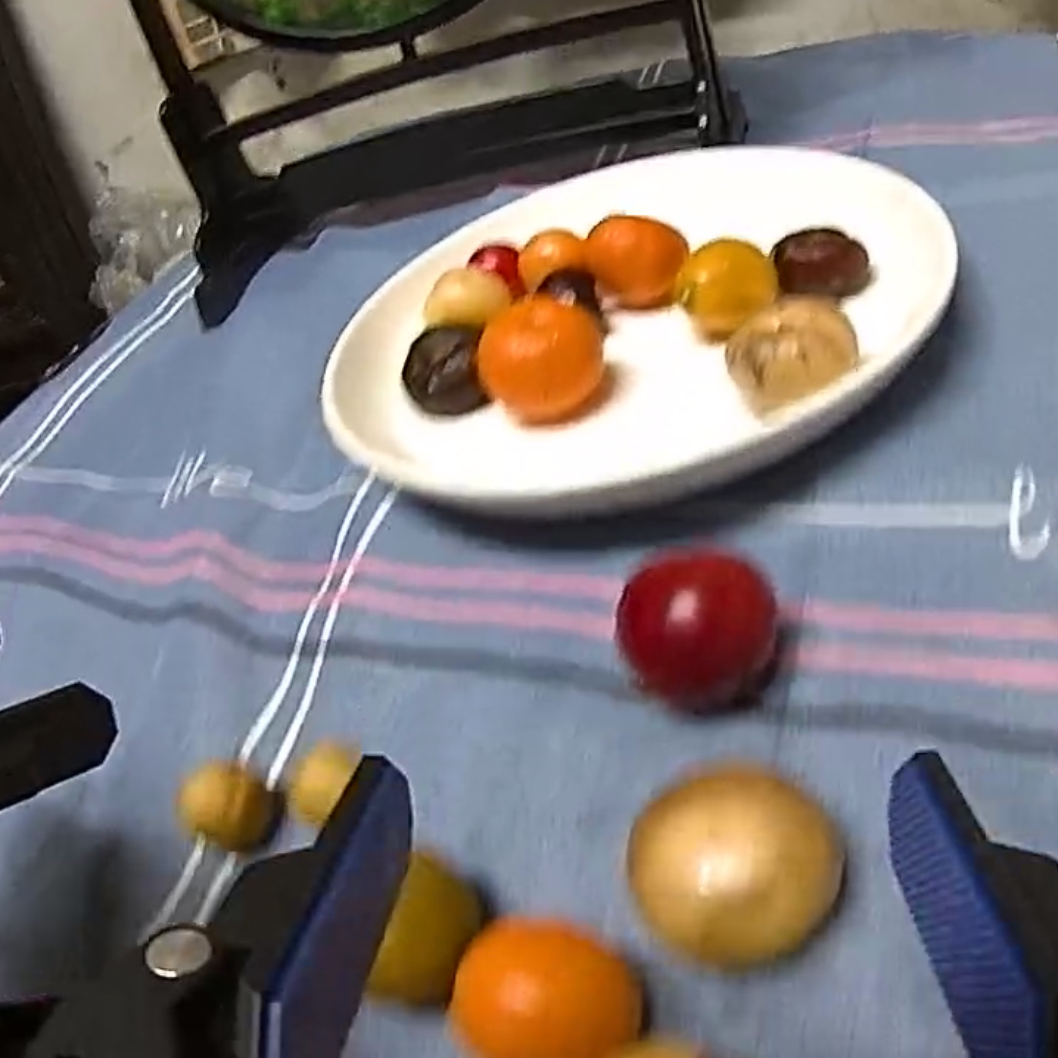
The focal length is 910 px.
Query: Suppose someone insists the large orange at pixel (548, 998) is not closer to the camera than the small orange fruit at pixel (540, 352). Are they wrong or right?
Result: wrong
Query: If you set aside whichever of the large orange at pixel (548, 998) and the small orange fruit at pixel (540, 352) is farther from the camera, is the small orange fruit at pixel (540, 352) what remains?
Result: no
